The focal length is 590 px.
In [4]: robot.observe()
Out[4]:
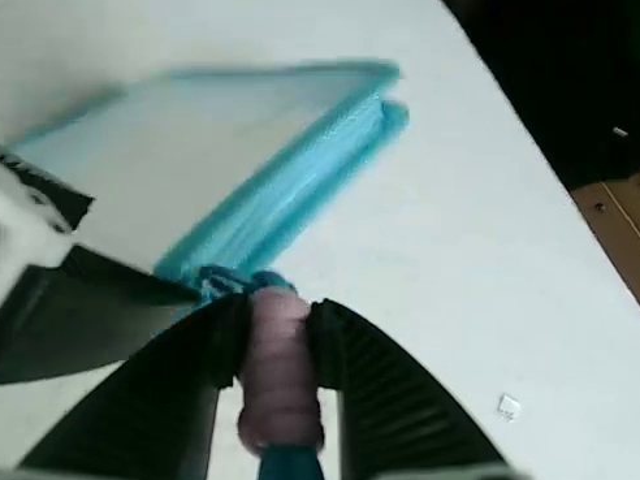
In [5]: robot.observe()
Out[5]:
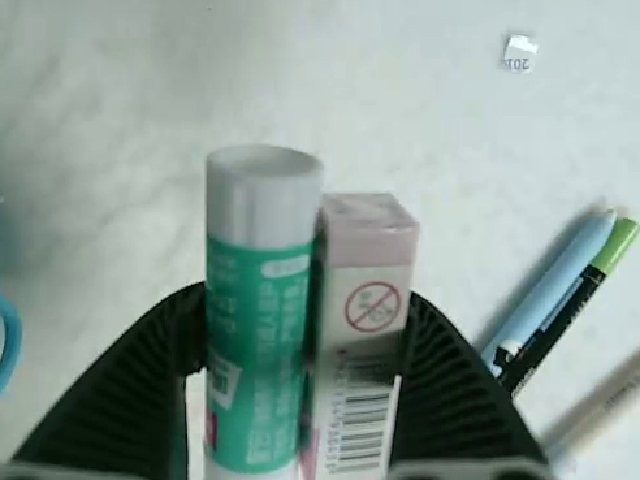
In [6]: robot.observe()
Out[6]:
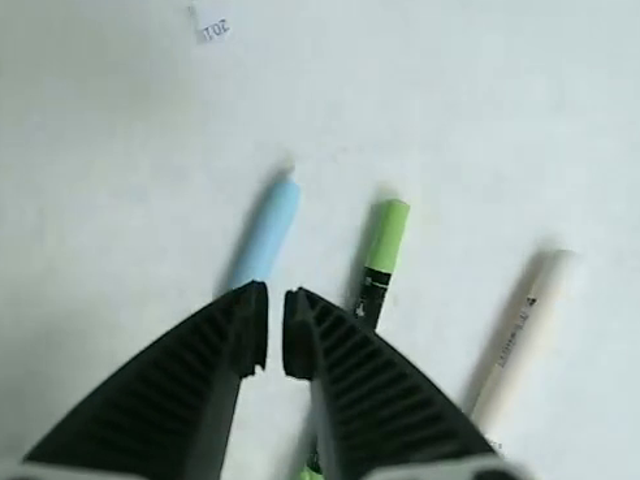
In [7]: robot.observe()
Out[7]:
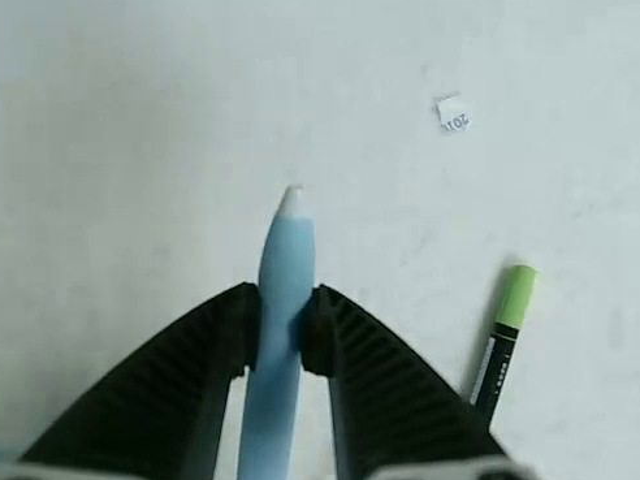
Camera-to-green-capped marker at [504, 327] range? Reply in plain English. About 0.249 metres.
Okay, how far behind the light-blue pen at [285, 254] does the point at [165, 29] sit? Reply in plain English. Just about 0.125 metres.
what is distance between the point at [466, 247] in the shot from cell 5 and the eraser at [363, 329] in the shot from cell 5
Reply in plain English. About 0.147 metres, straight-line.
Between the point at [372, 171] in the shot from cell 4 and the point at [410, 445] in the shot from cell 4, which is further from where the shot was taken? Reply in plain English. The more distant is the point at [372, 171] in the shot from cell 4.
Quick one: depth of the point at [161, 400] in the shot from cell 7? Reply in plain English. The depth is 0.097 metres.
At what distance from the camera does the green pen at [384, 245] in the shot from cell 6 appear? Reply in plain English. Approximately 0.206 metres.
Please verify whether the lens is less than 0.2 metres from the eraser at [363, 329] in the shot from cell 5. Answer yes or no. yes
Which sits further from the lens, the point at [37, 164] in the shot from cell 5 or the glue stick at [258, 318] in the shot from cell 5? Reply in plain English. That's the point at [37, 164] in the shot from cell 5.
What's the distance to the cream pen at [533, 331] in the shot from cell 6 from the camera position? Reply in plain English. Roughly 0.221 metres from the viewpoint.
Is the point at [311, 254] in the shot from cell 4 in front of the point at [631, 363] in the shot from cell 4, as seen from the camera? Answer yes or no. yes
